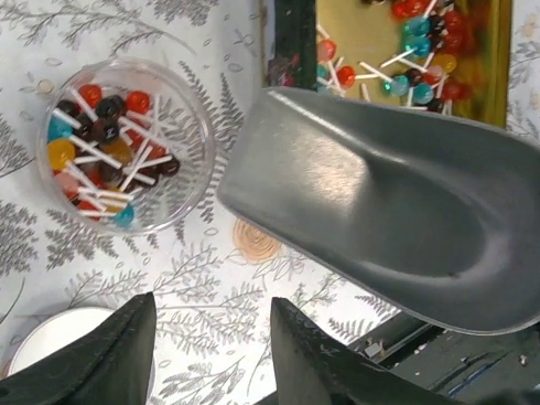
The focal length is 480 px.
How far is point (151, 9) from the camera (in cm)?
27.7
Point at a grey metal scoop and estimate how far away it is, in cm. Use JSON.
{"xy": [409, 221], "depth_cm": 21.4}
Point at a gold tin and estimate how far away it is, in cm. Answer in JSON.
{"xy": [499, 44], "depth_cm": 33.7}
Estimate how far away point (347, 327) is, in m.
0.368
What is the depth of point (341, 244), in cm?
20.7
